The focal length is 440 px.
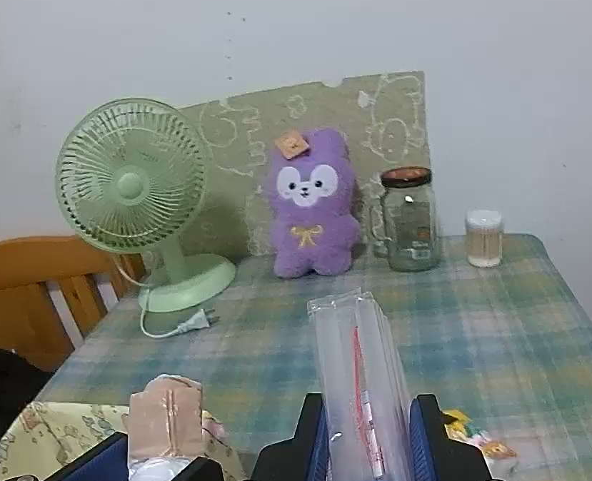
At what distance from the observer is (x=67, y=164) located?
0.532 meters

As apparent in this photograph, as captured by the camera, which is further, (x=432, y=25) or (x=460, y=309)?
(x=432, y=25)

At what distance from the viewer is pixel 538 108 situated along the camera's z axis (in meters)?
0.604

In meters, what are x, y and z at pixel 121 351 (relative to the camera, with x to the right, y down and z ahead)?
(-0.253, 0.148, 0.578)

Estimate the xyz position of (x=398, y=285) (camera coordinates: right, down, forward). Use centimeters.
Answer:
(14.1, 6.2, 59.3)

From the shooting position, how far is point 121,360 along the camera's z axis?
1.830 feet

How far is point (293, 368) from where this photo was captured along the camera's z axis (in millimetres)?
469

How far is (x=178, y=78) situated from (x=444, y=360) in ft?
1.983

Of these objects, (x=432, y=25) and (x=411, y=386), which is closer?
(x=411, y=386)

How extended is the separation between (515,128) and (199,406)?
655 mm

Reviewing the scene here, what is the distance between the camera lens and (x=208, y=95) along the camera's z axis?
0.705 metres

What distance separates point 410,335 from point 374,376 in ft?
1.276

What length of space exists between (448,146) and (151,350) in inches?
21.18

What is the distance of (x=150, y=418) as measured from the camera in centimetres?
14.2

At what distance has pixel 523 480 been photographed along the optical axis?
265 mm

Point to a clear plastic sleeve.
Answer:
(373, 449)

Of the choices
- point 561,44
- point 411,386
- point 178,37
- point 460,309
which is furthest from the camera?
point 178,37

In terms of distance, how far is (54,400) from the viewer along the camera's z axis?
496 mm
